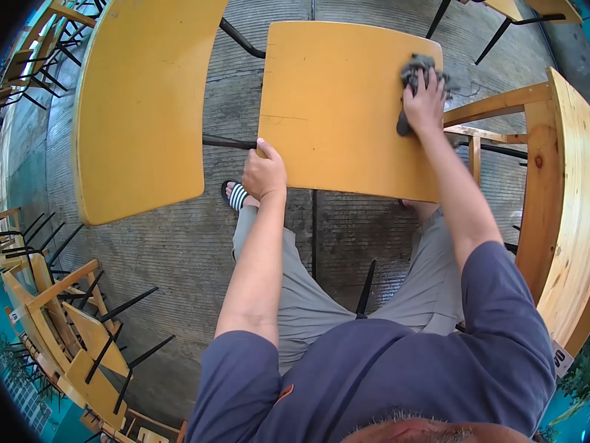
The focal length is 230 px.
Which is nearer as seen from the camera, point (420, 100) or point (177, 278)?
point (420, 100)

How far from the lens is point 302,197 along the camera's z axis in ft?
2.98

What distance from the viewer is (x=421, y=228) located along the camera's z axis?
1.869ft

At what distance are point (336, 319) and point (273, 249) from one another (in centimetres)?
22.3

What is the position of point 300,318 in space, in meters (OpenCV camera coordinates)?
(0.008, 0.195, 0.427)

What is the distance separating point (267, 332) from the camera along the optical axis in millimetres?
288

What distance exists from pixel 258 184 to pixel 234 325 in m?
0.27

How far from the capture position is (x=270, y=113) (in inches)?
17.63

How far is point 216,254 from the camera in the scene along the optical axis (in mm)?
997

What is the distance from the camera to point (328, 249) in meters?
0.97

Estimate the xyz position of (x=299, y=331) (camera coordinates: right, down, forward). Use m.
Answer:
(0.006, 0.221, 0.421)

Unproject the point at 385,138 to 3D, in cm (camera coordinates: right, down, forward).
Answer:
(19.5, -18.3, 44.5)

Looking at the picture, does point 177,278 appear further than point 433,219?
Yes

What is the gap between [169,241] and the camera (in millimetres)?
1005

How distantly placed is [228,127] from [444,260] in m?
0.89

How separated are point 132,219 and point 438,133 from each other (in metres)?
1.30

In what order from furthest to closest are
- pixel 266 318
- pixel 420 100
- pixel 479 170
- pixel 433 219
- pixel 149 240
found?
pixel 149 240 > pixel 479 170 > pixel 433 219 > pixel 420 100 > pixel 266 318

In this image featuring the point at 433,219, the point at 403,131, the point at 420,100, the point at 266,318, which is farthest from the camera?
the point at 433,219

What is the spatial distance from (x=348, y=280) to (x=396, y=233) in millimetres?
305

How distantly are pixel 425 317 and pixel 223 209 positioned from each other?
0.84 metres

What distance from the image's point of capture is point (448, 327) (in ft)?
1.22

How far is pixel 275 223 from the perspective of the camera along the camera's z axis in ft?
1.28
